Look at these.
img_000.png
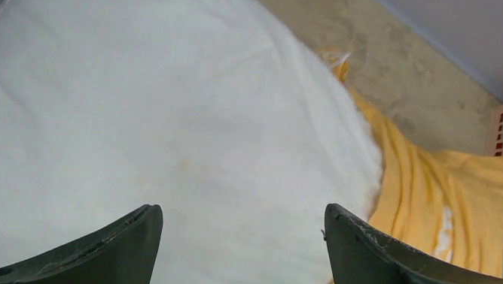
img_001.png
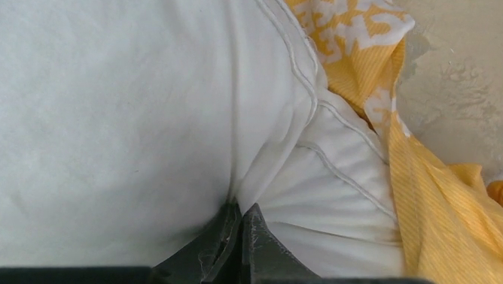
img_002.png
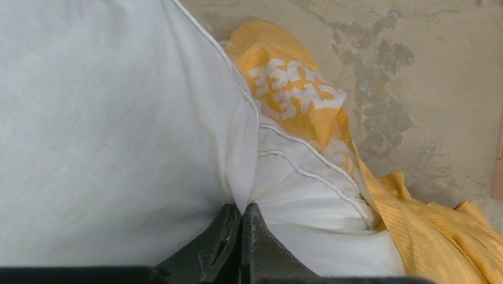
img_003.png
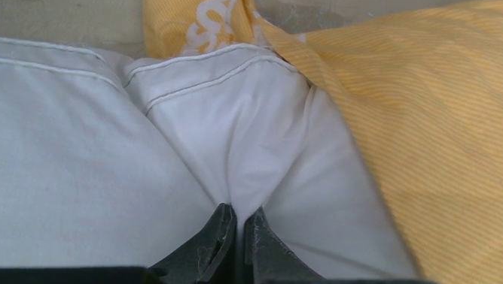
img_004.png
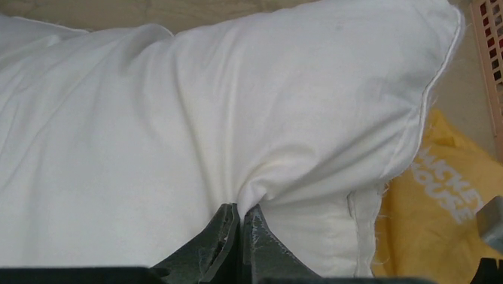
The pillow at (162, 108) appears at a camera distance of 19.0 centimetres.
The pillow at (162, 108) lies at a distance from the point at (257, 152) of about 7.1 centimetres.
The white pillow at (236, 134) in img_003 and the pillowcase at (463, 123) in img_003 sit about 10.4 centimetres from each other.
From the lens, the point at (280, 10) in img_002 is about 34.6 centimetres away.
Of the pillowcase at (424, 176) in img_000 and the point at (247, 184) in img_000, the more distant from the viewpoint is the pillowcase at (424, 176) in img_000.
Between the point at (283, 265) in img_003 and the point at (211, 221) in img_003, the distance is 4.4 centimetres.
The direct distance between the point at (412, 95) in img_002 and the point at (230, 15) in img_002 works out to 25.8 centimetres.
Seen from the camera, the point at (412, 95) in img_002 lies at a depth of 42.0 centimetres.
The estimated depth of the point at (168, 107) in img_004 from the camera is 18.9 centimetres.
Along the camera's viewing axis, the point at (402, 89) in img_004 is 15.7 centimetres out.
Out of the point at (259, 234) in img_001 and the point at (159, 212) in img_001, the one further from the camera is the point at (159, 212) in img_001.
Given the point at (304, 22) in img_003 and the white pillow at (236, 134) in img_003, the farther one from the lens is the point at (304, 22) in img_003.
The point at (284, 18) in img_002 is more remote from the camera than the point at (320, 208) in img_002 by 17.4 centimetres.
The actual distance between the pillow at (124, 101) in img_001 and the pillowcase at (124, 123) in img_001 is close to 1.1 centimetres.
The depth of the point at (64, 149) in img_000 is 21.6 centimetres.
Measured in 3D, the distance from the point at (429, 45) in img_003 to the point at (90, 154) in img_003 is 18.0 centimetres.
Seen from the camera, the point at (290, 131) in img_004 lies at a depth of 14.7 centimetres.
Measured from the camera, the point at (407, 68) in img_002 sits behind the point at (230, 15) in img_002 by 8.9 centimetres.
